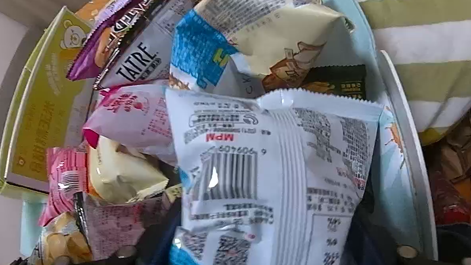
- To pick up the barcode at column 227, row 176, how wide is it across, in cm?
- 2.0 centimetres.
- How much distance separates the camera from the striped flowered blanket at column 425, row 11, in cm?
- 33.3 centimetres.
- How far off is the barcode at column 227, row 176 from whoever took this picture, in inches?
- 3.2 inches.
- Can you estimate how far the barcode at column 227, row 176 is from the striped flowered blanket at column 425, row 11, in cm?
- 47.5 centimetres.
